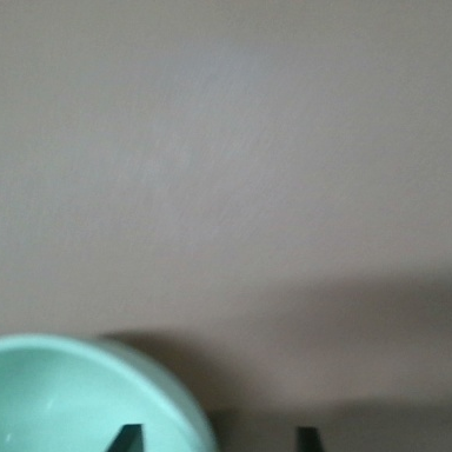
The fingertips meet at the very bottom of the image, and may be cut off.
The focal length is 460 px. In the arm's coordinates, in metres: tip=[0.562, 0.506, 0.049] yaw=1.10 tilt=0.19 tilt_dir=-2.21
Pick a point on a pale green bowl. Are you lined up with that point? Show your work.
Pale green bowl: pixel (22, 411)
Going straight down, the gripper lands at: (248, 403)
Offset right in the picture ≈ -0.102 m
Offset up in the picture ≈ -0.001 m
Picture right, in the arm's axes = (cos(yaw), sin(yaw)) = (cos(1.10), sin(1.10)) = (0.454, 0.891)
Picture up, in the arm's axes = (-sin(yaw), cos(yaw)) = (-0.891, 0.454)
Move = offset right × picture right + offset up × picture up = -0.102 × (0.454, 0.891) + (-0.001) × (-0.891, 0.454) = (-0.045, -0.091) m
New position = tip + move = (0.562, 0.506) + (-0.045, -0.091) = (0.517, 0.415) m
Distance to move = √((-0.045)² + (-0.091)²) = 0.102 m
Lined up (within 0.02 m)? 0.102 ≥ 0.02, so no
